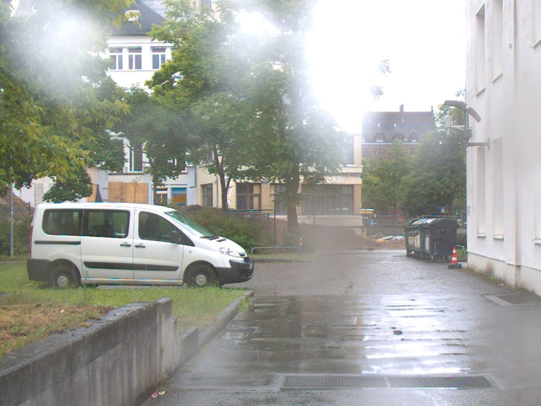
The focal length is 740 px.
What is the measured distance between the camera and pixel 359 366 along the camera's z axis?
26.6 feet

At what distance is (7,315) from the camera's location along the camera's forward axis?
640 centimetres

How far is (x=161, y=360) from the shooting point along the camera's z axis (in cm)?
719

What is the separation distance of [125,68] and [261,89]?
3774cm

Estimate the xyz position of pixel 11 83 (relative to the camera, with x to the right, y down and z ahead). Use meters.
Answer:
(-2.41, -1.06, 7.10)

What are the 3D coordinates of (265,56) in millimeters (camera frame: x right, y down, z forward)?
(-217, -6206, 33148)

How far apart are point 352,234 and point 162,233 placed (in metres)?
37.6

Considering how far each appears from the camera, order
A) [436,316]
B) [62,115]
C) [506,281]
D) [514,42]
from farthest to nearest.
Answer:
[506,281]
[514,42]
[436,316]
[62,115]

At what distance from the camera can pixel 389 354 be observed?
8.85m

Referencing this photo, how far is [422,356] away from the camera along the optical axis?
863cm

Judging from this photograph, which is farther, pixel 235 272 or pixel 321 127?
pixel 321 127

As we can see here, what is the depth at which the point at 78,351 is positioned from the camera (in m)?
4.81

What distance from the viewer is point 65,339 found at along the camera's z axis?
509cm

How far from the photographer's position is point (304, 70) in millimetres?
30698

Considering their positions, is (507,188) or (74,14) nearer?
(74,14)

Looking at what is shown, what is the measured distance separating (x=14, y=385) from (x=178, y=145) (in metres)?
29.8

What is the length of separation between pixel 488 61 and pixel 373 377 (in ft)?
43.3

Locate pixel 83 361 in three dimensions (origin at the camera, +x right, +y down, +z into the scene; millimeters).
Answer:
(-1240, 1002, 4993)

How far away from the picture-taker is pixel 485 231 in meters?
20.0

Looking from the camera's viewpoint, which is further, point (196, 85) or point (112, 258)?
point (196, 85)

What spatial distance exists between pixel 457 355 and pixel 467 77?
14.3 m

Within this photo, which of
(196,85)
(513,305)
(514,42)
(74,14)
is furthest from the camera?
(196,85)

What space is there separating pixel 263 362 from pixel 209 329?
6.71ft
